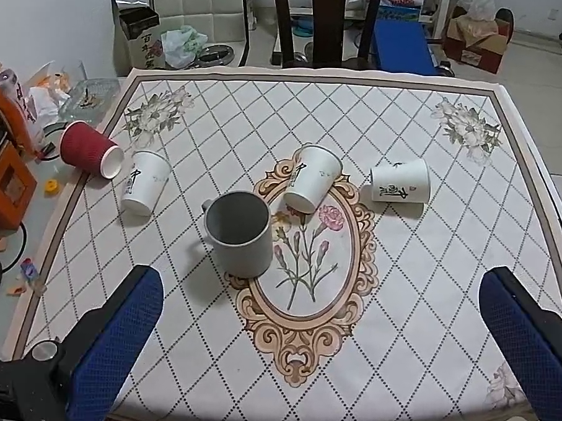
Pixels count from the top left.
Which would survive longer if the image were gradually cropped from the right: the red cup at x=83, y=148 or the white printed cup at x=317, y=168?
Answer: the red cup
Which would survive longer if the image were gradually cropped from the right: the red cup at x=83, y=148 or the white printed cup at x=317, y=168?
Answer: the red cup
